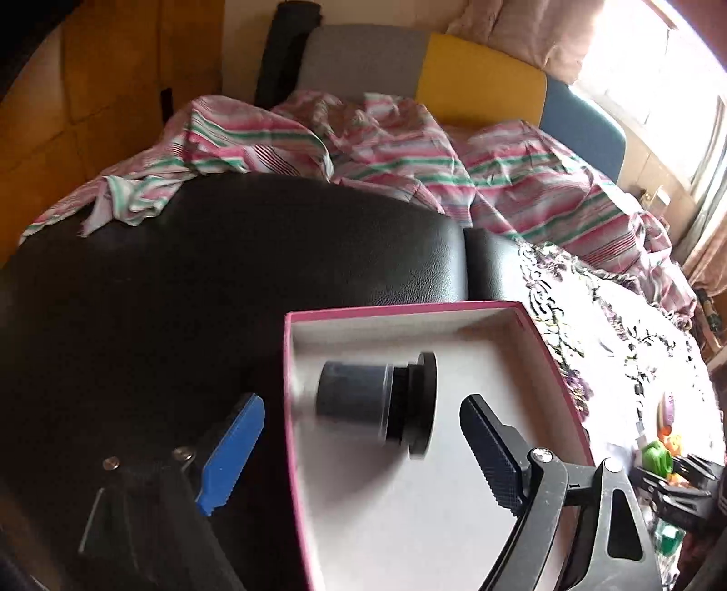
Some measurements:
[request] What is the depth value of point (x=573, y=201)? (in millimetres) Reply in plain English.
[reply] Point (x=573, y=201) is at a depth of 413 millimetres.
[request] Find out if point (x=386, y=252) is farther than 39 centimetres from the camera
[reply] No.
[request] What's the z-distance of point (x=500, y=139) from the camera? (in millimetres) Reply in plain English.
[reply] The distance between the lens and point (x=500, y=139) is 482 millimetres.
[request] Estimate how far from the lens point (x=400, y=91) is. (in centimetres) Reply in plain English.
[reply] Point (x=400, y=91) appears at a camera distance of 58 centimetres.
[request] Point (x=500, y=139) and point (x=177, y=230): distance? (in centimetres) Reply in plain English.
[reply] The vector from point (x=500, y=139) to point (x=177, y=230) has a length of 65 centimetres.
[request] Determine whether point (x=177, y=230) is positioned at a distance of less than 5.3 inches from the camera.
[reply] No.
